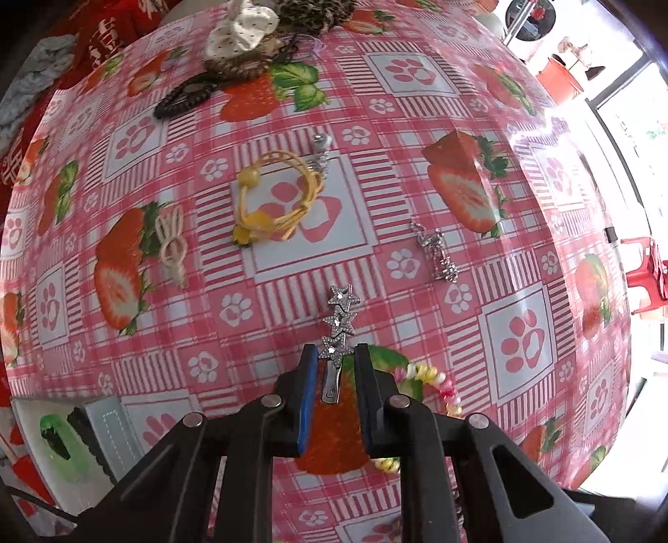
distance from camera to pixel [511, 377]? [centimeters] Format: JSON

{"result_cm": 14.1}

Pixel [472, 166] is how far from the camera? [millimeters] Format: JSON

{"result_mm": 157}

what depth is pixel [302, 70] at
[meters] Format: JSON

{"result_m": 0.160}

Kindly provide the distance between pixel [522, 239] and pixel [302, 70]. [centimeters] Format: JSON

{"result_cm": 22.3}

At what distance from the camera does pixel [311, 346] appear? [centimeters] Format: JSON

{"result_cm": 11.1}

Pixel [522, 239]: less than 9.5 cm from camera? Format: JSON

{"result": false}

